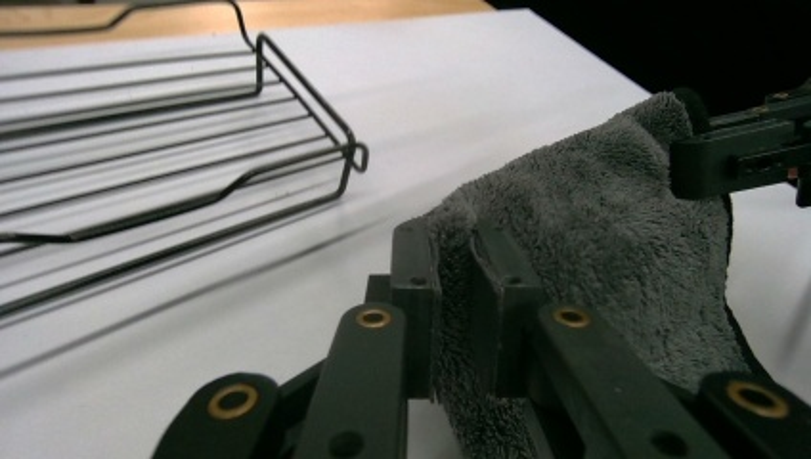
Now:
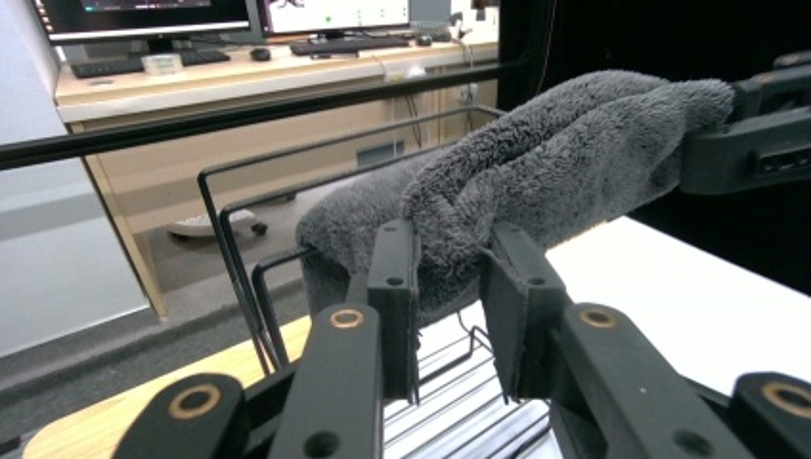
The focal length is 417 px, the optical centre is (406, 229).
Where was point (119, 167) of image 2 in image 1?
out of view
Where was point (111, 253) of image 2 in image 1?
out of view
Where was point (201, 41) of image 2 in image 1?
out of view
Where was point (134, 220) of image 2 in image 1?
out of view
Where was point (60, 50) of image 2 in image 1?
out of view
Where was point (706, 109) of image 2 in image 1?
moved
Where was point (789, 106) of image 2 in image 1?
moved
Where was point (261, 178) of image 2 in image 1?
out of view
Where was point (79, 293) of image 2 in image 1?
out of view
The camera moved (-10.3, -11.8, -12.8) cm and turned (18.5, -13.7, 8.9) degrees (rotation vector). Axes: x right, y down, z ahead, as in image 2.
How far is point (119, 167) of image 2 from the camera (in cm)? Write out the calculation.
Match in image 1: out of view, so can't triangulate
Depth ≈ 116.9 cm
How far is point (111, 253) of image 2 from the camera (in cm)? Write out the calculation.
Match in image 1: out of view, so can't triangulate
Depth ≈ 121.8 cm
